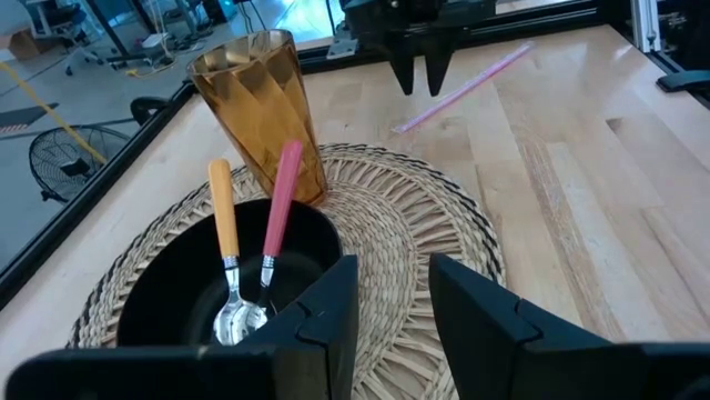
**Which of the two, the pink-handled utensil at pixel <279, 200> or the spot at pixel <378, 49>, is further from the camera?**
The spot at pixel <378, 49> is further away.

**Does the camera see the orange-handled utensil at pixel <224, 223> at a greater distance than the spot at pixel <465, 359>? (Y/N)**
Y.

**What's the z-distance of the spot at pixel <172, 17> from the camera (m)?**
It's 4.339 m away.

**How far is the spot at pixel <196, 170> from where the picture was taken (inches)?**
19.2 in, roughly.

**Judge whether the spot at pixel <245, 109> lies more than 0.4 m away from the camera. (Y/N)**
N.

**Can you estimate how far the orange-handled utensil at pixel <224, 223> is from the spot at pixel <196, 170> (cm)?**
I'd say 24.1 cm.

